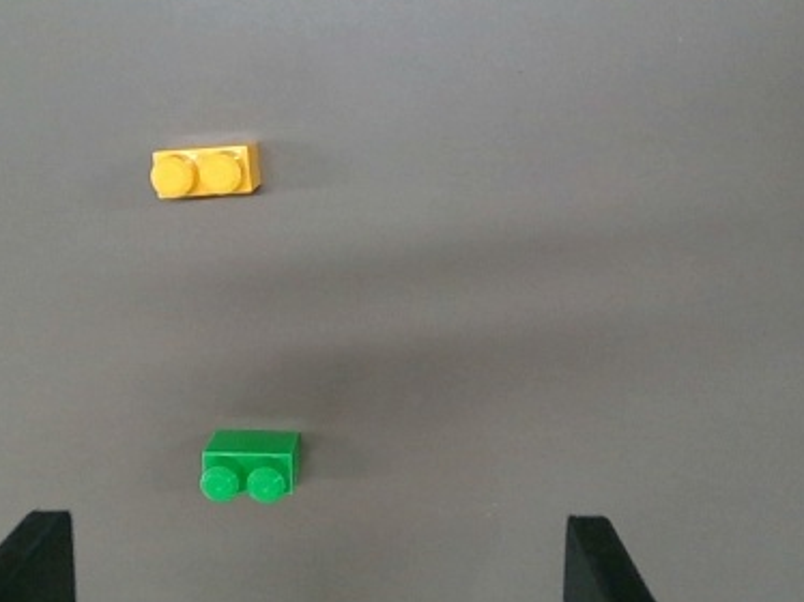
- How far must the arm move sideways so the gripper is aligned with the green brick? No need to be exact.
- Roughly 3 inches to the left.
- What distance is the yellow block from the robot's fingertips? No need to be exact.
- 16 inches from the fingertips.
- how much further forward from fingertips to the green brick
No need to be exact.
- 16 inches along the approach axis.
